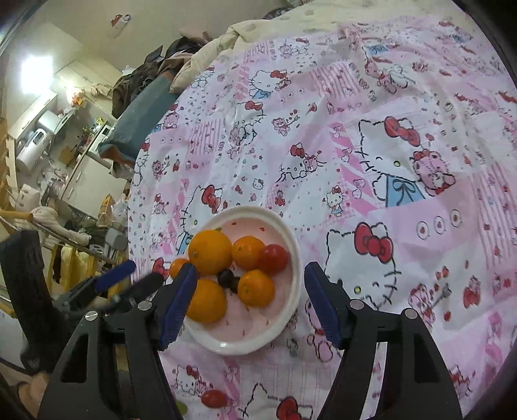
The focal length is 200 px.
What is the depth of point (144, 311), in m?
0.068
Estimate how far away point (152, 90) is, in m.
0.547
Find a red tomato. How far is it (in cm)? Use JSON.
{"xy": [273, 258], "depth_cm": 21.0}
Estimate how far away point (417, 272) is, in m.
0.137
